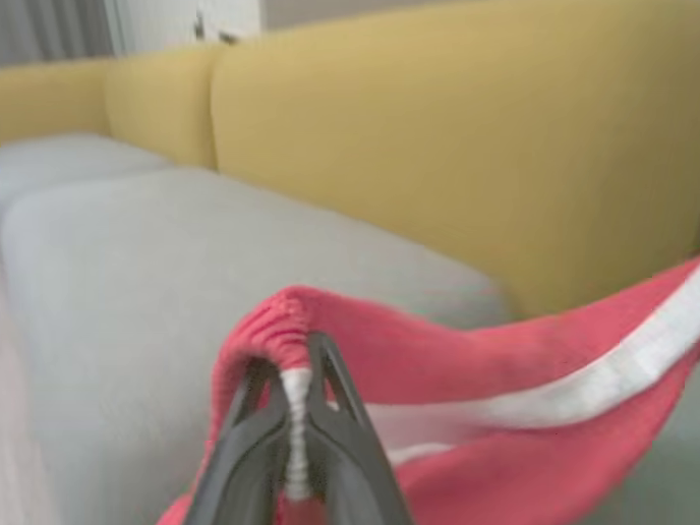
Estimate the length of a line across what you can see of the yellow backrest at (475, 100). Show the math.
True span: about 41.0 cm
Edge pixels: (462, 1), (501, 283)
Span in the image = sqrt((501 - 462)^2 + (283 - 1)^2) = 285 px
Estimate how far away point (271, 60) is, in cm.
110.4
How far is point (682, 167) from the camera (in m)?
0.612
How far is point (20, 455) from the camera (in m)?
0.883
